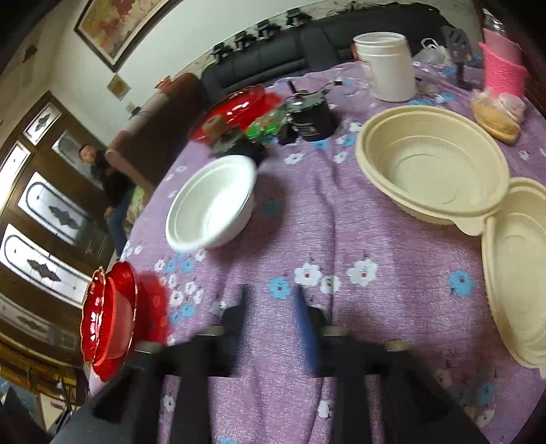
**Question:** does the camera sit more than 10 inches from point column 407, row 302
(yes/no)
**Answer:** no

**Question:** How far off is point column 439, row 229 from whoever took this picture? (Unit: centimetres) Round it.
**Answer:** 14 centimetres

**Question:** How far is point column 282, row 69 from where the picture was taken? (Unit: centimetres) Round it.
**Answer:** 98 centimetres

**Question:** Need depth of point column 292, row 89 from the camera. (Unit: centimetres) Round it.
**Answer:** 24 centimetres

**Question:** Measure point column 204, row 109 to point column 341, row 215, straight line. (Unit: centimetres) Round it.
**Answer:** 166 centimetres

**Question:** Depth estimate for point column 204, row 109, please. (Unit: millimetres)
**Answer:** 1400 millimetres

